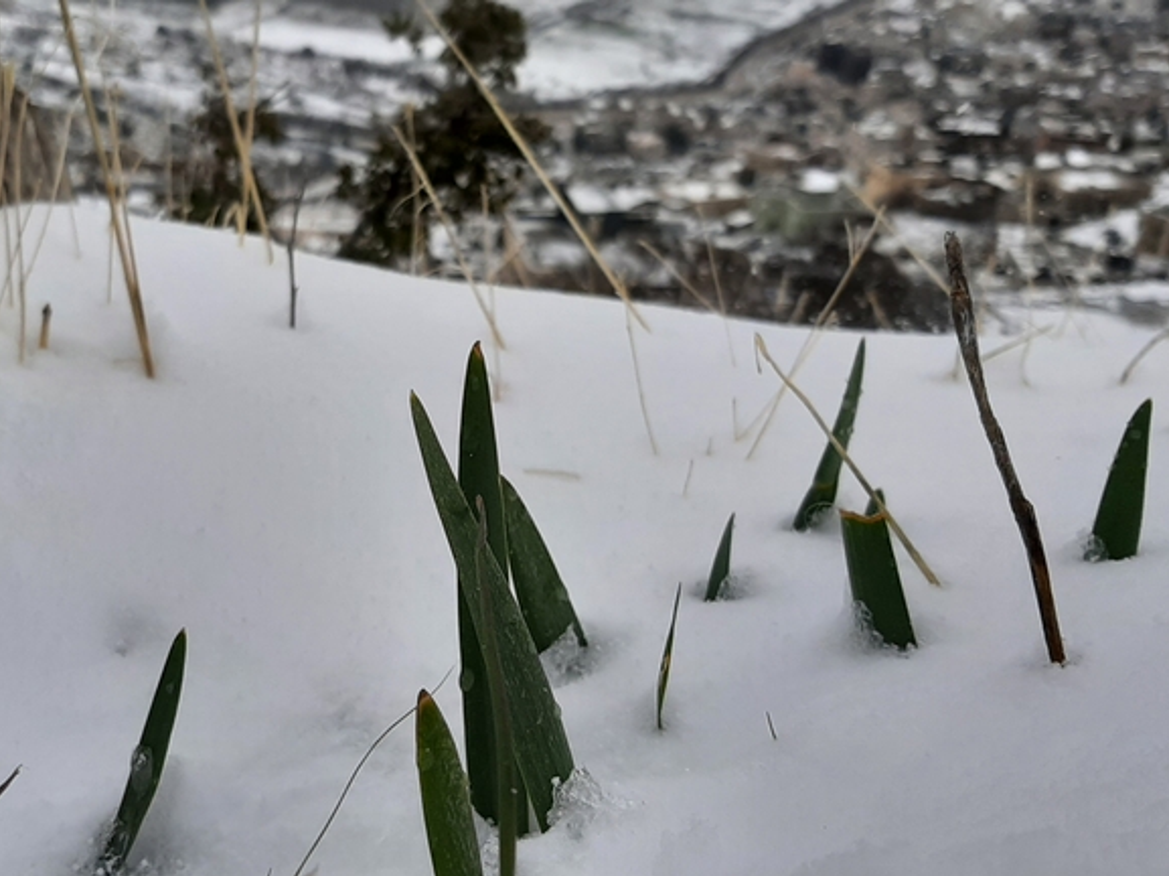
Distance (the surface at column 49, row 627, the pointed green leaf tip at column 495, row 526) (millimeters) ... 180
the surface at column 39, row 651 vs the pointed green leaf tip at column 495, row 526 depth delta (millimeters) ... 93
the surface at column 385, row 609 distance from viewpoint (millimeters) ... 420
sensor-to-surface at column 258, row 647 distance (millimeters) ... 399
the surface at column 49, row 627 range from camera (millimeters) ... 400
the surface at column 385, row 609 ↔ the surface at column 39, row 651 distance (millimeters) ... 115
